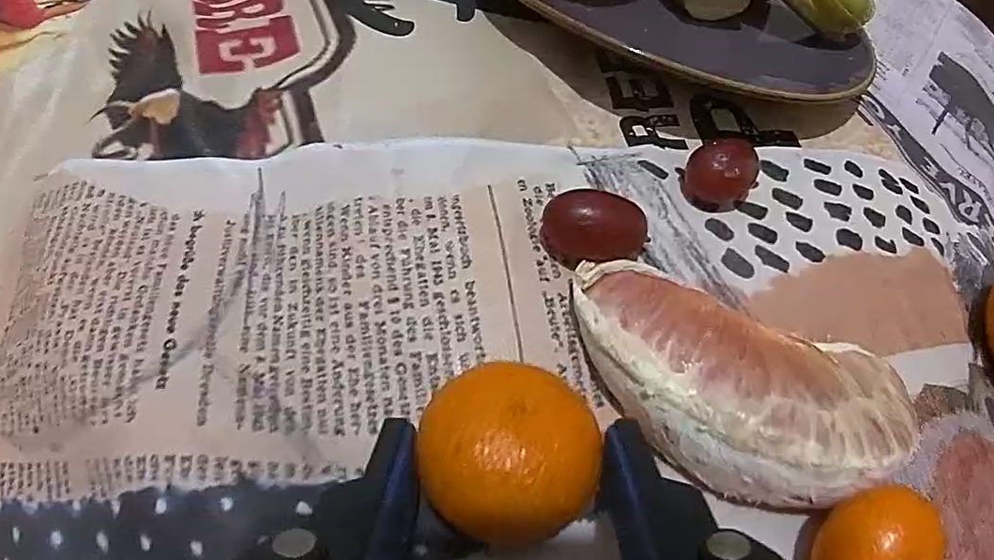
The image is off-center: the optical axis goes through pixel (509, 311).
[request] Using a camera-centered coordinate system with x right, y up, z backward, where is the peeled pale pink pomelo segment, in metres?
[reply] (0.049, -0.024, -0.119)
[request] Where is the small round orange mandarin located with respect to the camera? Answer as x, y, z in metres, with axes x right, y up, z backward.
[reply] (-0.001, -0.029, -0.098)
